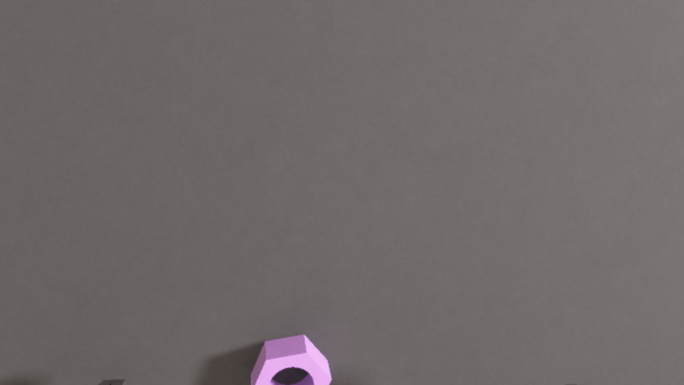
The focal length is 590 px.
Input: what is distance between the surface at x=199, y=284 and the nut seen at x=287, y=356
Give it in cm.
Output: 2.0
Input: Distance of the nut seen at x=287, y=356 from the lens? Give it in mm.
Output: 106
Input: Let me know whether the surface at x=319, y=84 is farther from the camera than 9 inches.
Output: no
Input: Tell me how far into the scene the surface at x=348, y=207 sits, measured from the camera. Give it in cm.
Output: 10.8
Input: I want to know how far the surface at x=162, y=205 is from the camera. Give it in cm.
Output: 10.2
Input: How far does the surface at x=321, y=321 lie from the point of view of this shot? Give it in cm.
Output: 11.3
